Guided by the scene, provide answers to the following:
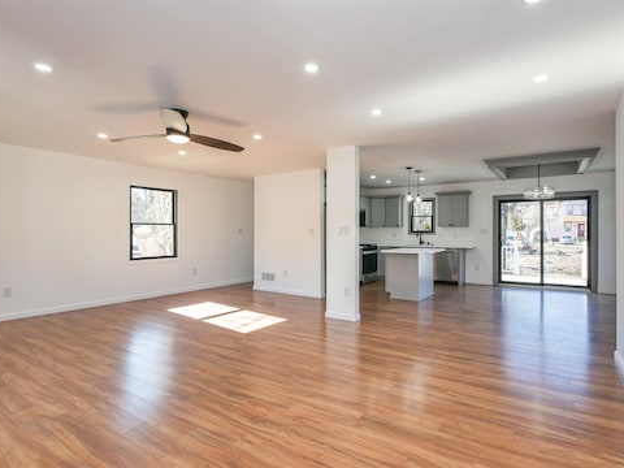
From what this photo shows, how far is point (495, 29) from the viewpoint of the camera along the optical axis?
7.03 feet

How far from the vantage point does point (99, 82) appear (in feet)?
10.2

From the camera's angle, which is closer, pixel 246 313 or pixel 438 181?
pixel 246 313

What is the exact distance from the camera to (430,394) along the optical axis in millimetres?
2745

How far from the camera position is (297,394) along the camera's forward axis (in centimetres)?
284

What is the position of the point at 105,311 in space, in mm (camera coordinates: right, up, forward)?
(-3372, -1274, 5998)

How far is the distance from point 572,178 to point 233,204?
7753 millimetres

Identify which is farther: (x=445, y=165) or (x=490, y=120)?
(x=445, y=165)

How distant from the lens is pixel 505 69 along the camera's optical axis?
106 inches

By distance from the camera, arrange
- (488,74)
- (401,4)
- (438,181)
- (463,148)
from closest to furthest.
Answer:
(401,4)
(488,74)
(463,148)
(438,181)

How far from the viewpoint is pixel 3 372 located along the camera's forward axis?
3.44 meters

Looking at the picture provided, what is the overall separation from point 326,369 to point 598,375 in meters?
2.48

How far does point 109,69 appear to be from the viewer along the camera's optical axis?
285cm

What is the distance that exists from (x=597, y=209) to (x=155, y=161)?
890cm

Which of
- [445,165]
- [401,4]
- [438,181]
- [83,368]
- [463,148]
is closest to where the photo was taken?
[401,4]

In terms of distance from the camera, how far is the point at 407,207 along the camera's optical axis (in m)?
9.49

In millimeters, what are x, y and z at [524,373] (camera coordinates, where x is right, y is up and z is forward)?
(1960, -1285, 3092)

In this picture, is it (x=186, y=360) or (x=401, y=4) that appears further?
(x=186, y=360)

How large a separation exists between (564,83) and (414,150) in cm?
251

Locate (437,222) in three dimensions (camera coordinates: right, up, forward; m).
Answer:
(3.26, 0.29, 8.83)

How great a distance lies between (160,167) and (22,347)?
3933 millimetres

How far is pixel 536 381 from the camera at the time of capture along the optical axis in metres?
2.93

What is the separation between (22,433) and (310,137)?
3936 millimetres
